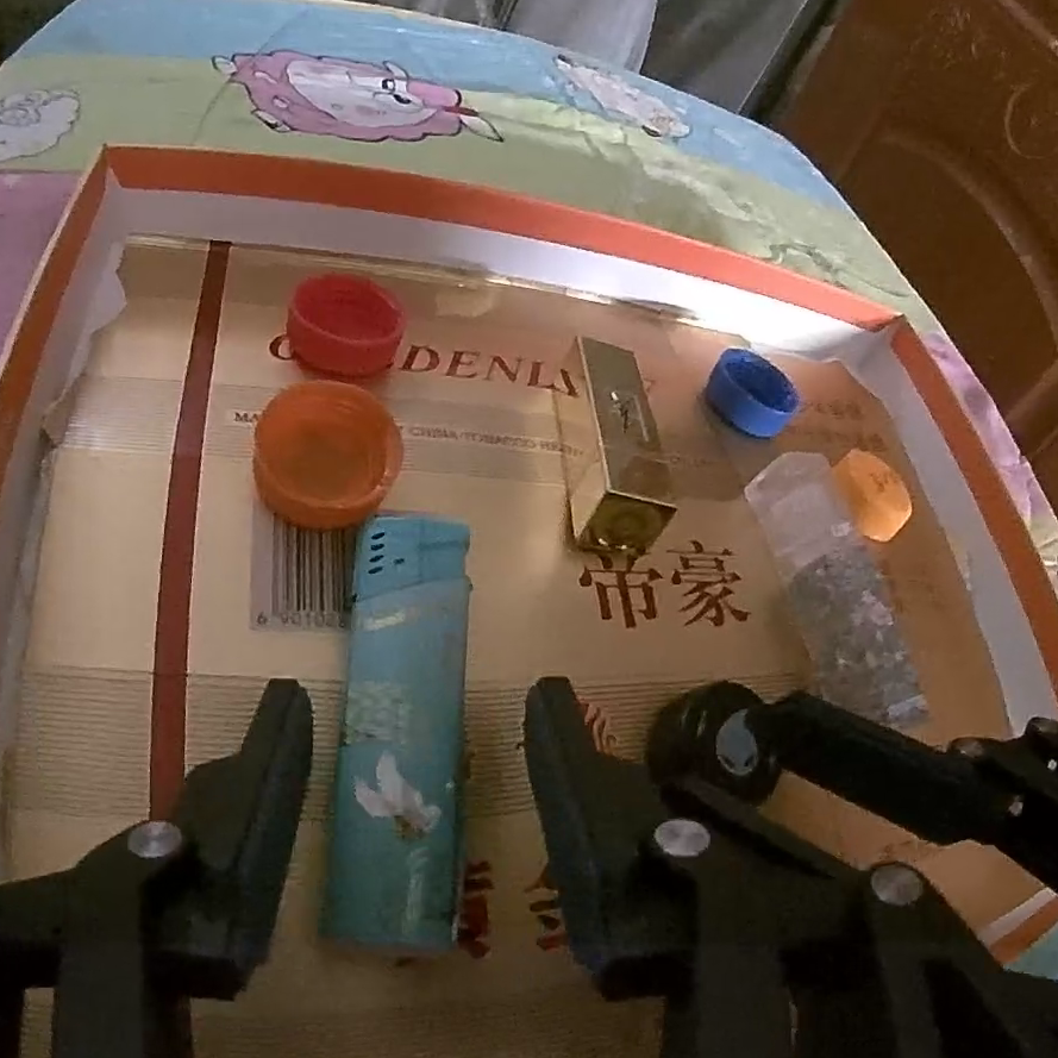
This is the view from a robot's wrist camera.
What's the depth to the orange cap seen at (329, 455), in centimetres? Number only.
15
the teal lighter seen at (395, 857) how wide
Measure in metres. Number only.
0.02
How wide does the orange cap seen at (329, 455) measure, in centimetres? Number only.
3
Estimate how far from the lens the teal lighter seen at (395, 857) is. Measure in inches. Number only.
4
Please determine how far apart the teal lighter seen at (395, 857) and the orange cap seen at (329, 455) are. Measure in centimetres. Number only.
8
